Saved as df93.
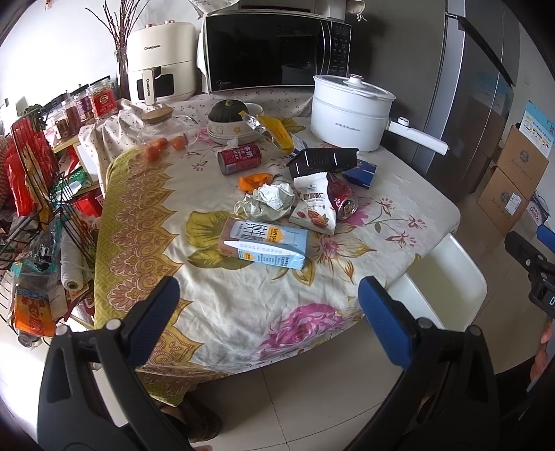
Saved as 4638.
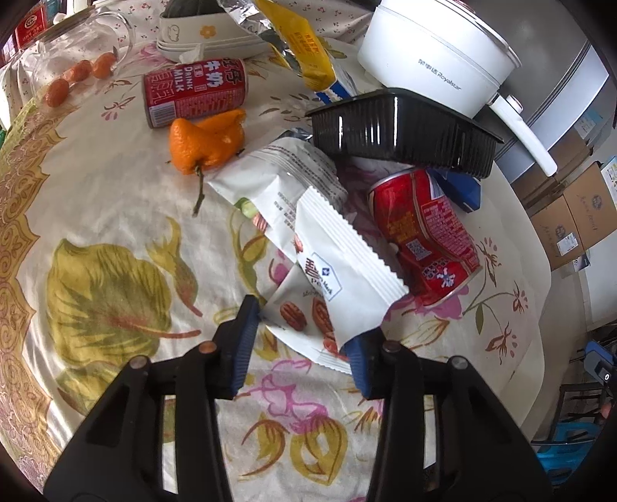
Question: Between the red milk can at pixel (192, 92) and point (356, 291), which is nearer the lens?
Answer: The nearer one is point (356, 291).

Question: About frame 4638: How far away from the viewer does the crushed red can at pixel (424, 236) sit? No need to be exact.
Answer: Its depth is about 13 cm.

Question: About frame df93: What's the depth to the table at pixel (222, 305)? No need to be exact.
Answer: 25 cm.

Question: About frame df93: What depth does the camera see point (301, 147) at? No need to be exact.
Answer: That's 46 cm.

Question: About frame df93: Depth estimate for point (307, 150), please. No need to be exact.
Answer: Somewhere near 33 cm.

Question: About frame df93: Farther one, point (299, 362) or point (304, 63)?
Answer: Point (304, 63) is farther.

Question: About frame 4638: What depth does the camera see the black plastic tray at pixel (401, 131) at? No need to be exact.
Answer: Maybe 9 cm.

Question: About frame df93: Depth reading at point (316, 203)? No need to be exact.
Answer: I'd say 35 cm.

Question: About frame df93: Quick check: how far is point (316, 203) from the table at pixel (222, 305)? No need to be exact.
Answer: Roughly 22 cm in a straight line.

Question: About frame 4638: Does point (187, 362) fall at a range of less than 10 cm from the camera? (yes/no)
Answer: Yes.

